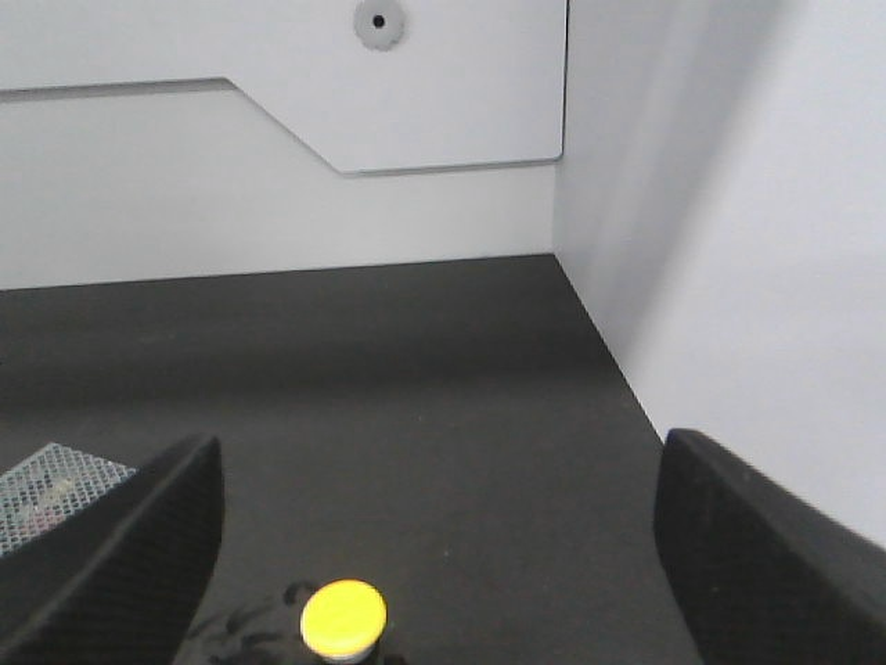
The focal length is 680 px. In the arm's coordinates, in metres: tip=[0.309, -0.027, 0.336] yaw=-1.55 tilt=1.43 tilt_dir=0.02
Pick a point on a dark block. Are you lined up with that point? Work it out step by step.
Dark block: at (773, 582)
Spot straight below the gripper: below the image
Error right in the image ≈ 0.040 m
Error up in the image ≈ -0.033 m (as if seen from straight overhead; perspective puts the point's pixel above the landing spot)
Image right, in the arm's axes = (cos(yaw), sin(yaw)) = (cos(-1.55), sin(-1.55)) = (0.021, -1.000)
Image up, in the arm's axes = (-sin(yaw), cos(yaw)) = (1.000, 0.021)
Move = error right × image right + error up × image up = 0.040 × (0.021, -1.000) + (-0.033) × (1.000, 0.021) = (-0.032, -0.041) m
Goal = tip + move = (0.309, -0.027) + (-0.032, -0.041) = (0.277, -0.068) m
Length of the move = √((-0.032)² + (-0.041)²) = 0.052 m
Lined up (within 0.02 m)? 0.052 ≥ 0.02, so no
